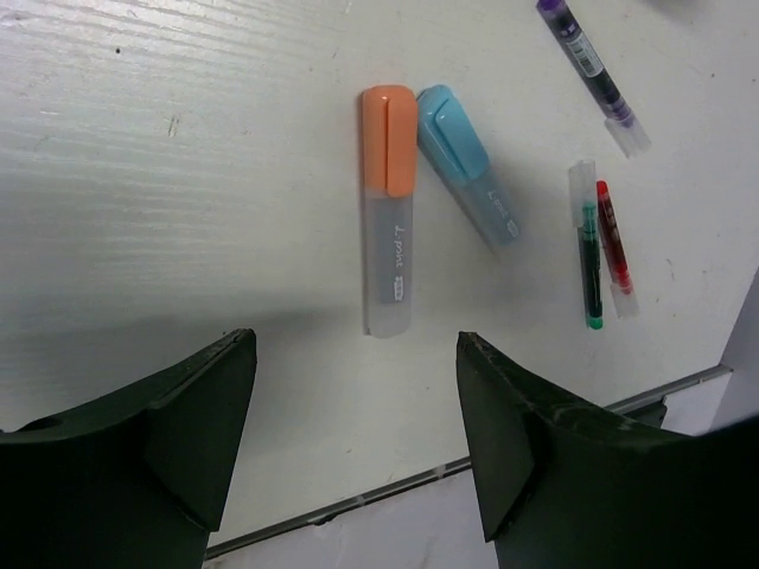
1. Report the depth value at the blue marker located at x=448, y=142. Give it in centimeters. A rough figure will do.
It's 21 centimeters away.
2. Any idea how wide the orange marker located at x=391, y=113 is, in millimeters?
Just about 22 millimeters.
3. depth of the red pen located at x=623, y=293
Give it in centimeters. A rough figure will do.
Its depth is about 38 centimeters.
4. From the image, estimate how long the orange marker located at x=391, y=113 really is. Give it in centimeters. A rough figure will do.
About 12 centimeters, I think.
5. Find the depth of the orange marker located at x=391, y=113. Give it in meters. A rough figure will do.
Roughly 0.19 meters from the viewpoint.
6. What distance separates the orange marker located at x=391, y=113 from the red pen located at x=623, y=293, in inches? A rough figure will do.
Straight line: 11 inches.
